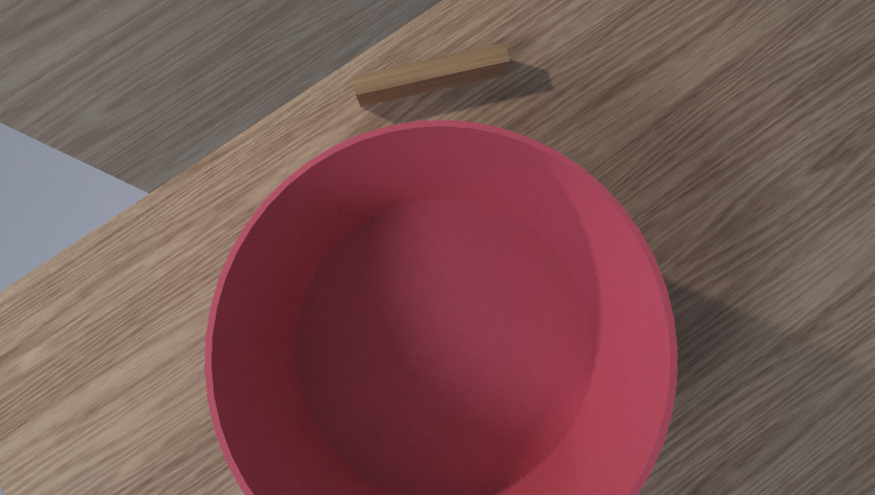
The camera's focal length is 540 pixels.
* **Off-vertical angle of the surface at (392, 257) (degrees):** 90 degrees
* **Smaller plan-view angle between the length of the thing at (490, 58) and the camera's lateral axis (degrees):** 12 degrees
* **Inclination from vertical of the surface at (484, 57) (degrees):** 90 degrees
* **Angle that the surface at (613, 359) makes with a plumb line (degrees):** 8 degrees
